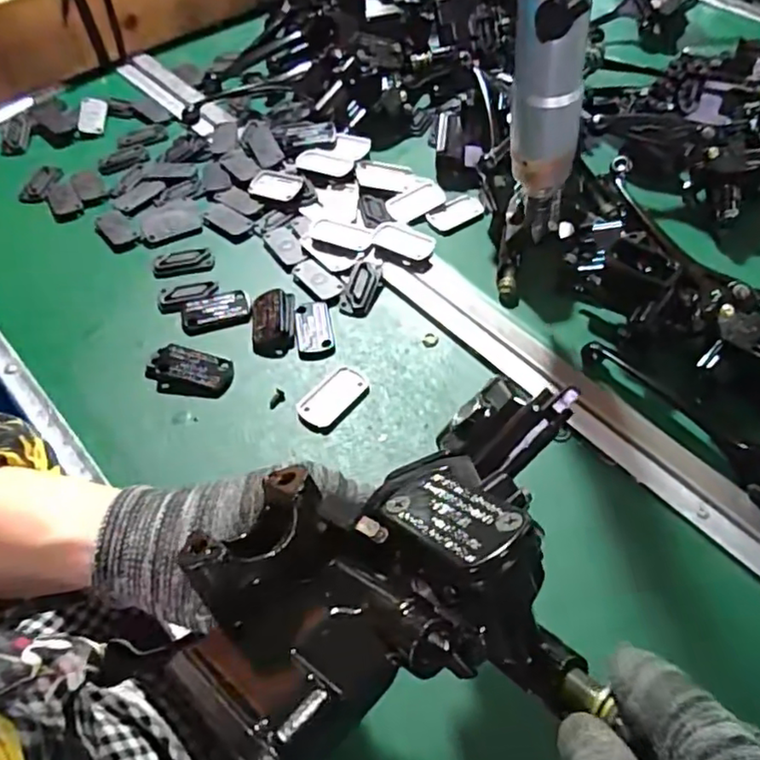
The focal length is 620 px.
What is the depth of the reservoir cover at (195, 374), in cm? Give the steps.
Edges: (147, 363), (231, 384)
Physical span ≈ 6.2 cm
Span in pixels = √((231 - 147)² + (384 - 363)²) = 87 px
Depth = focal length × physical span / span in pixels = 620 × 6.2 / 87 = 44.2 cm
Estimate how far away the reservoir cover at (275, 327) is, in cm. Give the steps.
Edges: (273, 288), (273, 358)
Physical span ≈ 5.3 cm
Span in pixels = 358 - 288 = 70 px
Depth = focal length × physical span / span in pixels = 620 × 5.3 / 70 = 46.9 cm
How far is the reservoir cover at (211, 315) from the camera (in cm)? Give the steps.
Edges: (181, 320), (250, 303)
Physical span ≈ 5.5 cm
Span in pixels = √((250 - 181)² + (320 - 303)²) = 71 px
Depth = focal length × physical span / span in pixels = 620 × 5.5 / 71 = 48.0 cm
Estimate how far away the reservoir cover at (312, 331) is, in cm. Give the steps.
Edges: (314, 301), (314, 360)
Physical span ≈ 4.5 cm
Span in pixels = 360 - 301 = 59 px
Depth = focal length × physical span / span in pixels = 620 × 4.5 / 59 = 47.3 cm
